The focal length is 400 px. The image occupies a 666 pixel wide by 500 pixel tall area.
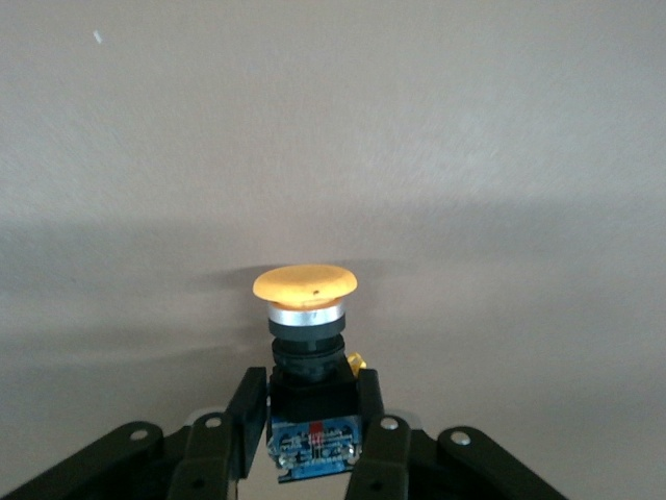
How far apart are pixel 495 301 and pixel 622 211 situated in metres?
0.086

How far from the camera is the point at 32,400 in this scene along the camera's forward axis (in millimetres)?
181

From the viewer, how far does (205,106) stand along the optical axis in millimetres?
178

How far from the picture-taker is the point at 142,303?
0.183 metres

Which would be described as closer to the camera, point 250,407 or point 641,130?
point 250,407

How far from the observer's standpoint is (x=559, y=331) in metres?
0.220

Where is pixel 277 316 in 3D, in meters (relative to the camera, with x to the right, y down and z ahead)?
(-0.021, 0.022, 0.145)

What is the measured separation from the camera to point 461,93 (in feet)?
0.642

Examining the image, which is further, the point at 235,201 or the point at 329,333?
the point at 235,201

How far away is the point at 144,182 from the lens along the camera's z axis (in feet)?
0.582

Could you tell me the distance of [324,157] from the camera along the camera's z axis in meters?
0.189

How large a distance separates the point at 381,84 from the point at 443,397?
0.161 metres

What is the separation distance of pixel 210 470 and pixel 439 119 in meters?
0.174

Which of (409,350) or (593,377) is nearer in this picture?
(409,350)

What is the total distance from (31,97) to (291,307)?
0.141 m

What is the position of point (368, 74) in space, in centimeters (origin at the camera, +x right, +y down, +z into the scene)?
(1.5, -8.4, 18.8)

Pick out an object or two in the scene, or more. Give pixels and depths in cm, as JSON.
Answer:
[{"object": "button", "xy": [306, 354], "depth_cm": 14.7}]

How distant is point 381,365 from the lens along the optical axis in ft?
0.674
